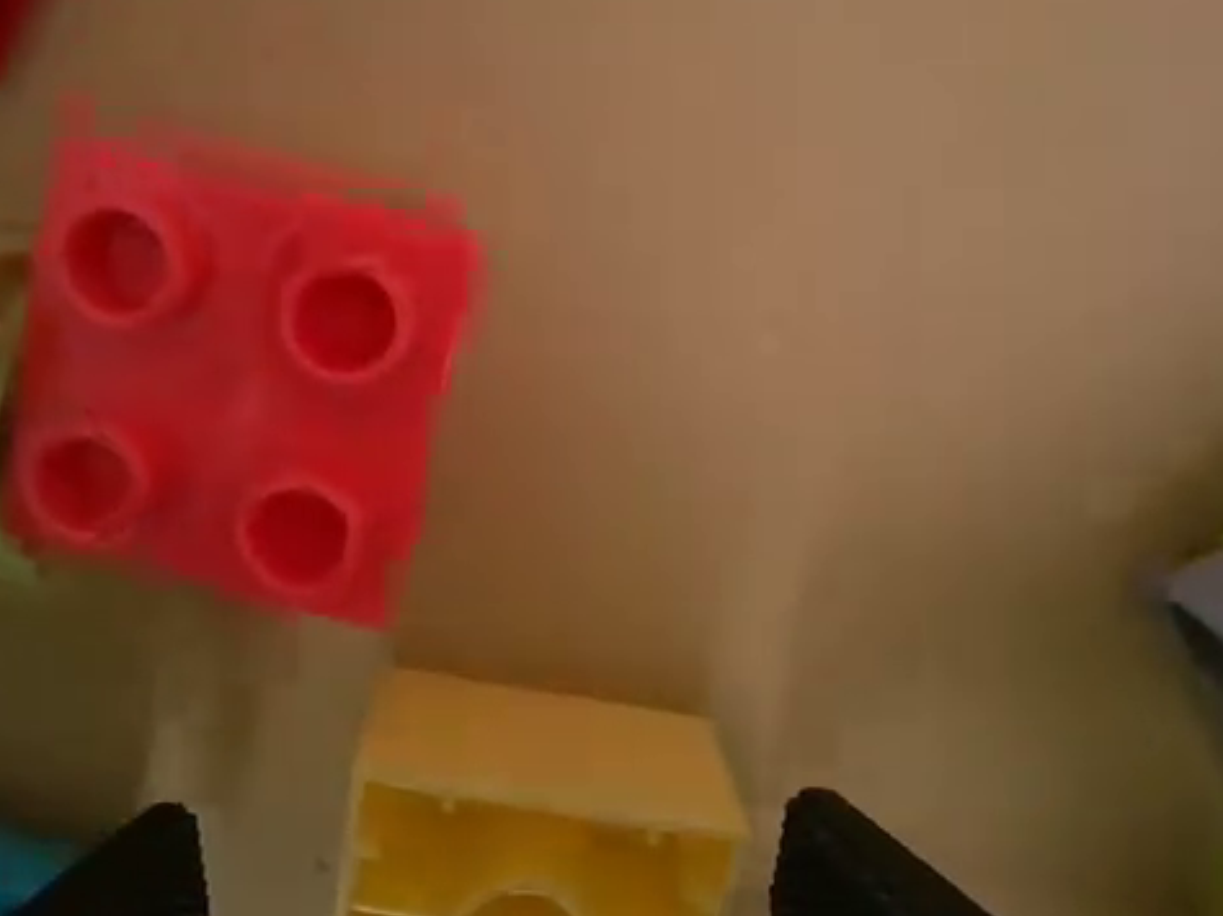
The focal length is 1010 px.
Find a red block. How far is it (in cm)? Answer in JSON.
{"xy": [241, 328], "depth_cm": 7.3}
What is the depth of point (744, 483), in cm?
9.8
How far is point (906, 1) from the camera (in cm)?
8.6
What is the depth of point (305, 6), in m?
0.087
